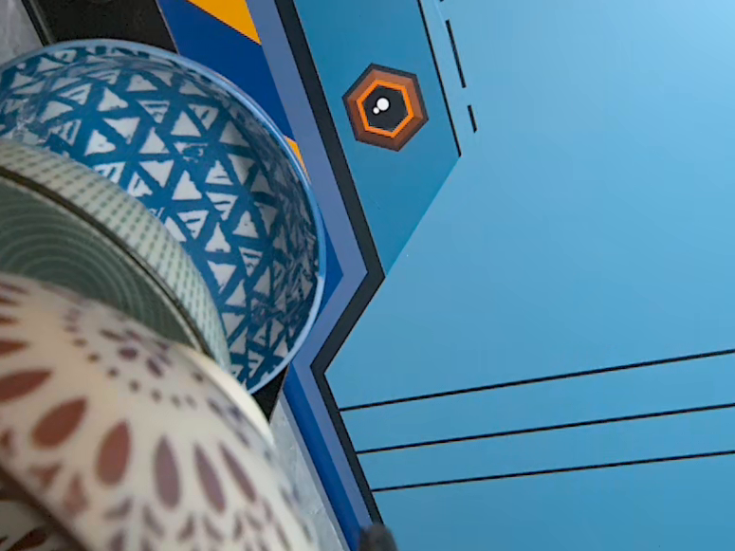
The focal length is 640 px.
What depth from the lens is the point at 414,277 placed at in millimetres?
399

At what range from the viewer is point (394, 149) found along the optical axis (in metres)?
0.359

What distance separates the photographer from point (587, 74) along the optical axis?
0.323 m

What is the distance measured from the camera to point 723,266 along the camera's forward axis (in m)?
0.363

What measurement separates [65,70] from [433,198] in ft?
0.794

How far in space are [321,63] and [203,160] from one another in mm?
190

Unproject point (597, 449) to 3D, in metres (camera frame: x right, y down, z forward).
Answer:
(0.148, 0.103, 0.439)

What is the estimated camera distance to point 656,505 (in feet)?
1.488

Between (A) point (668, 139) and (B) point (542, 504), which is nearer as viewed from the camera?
(A) point (668, 139)

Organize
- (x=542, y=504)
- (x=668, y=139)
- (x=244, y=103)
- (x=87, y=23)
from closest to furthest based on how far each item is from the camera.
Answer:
(x=244, y=103), (x=87, y=23), (x=668, y=139), (x=542, y=504)

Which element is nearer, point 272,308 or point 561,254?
point 272,308

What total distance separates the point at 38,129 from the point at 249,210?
5.8 centimetres

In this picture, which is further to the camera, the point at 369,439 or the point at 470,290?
the point at 369,439

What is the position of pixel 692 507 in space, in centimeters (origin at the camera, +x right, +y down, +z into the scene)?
(21.1, 13.9, 45.0)

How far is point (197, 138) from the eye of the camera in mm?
168

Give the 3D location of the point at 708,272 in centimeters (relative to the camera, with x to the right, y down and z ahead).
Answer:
(18.8, -0.4, 36.6)

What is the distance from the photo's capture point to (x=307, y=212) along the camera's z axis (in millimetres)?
181

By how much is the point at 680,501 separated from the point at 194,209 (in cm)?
40.4

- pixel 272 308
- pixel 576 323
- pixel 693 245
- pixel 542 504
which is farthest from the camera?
pixel 542 504

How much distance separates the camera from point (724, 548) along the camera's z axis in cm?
46.2

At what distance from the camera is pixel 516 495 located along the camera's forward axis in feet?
1.546

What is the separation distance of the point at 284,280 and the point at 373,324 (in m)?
0.237
